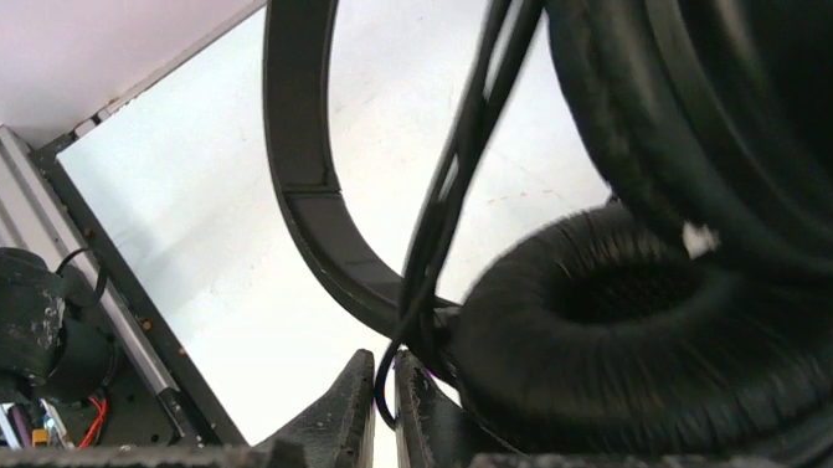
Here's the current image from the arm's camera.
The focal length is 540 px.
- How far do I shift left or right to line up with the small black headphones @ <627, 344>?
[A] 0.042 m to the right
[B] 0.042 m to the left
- [A]
